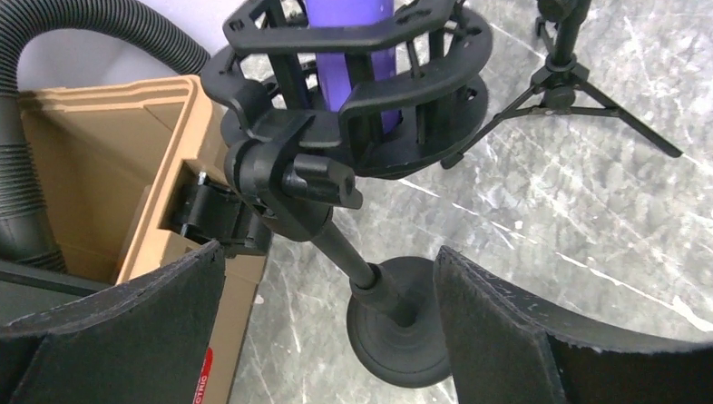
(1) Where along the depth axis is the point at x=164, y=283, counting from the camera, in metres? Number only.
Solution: 0.10
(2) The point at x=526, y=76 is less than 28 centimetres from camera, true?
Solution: No.
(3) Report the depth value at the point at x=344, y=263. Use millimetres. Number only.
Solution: 178
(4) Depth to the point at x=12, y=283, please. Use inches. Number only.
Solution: 12
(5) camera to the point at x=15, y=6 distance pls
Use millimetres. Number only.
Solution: 320
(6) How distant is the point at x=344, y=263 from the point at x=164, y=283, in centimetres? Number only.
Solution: 9
